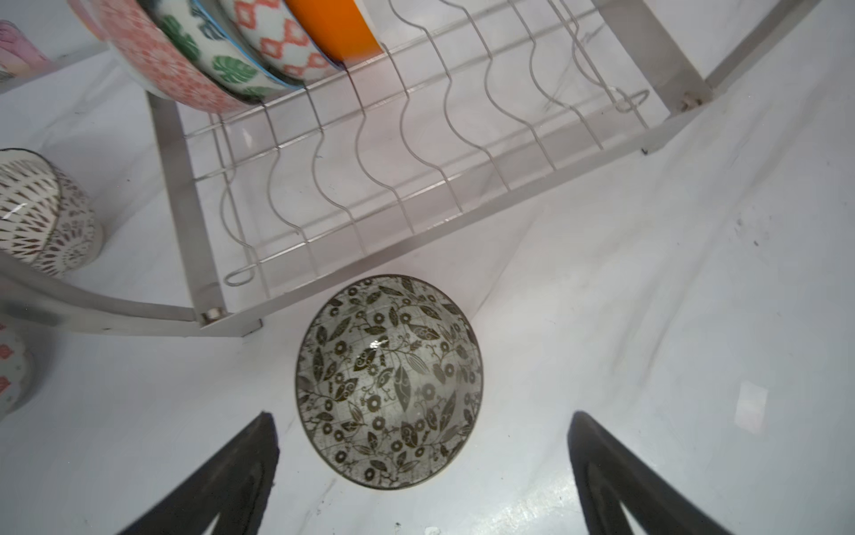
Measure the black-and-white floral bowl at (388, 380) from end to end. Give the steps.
Physical size ≈ 11.9 cm
Edges: (295, 382), (483, 382)
Size in pixels = 483 − 295 = 188 px
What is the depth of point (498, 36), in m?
0.298
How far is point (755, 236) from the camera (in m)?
0.245
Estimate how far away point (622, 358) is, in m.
0.232
